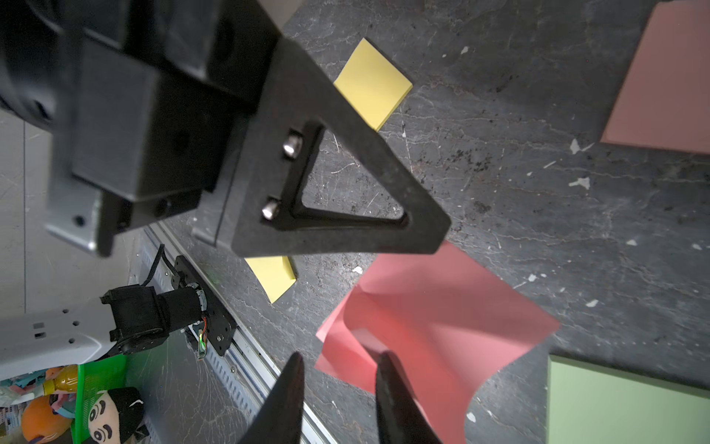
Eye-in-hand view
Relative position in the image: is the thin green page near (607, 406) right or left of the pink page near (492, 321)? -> right
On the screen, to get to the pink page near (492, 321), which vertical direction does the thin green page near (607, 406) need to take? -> up
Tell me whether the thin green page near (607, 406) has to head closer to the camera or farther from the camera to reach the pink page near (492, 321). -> closer
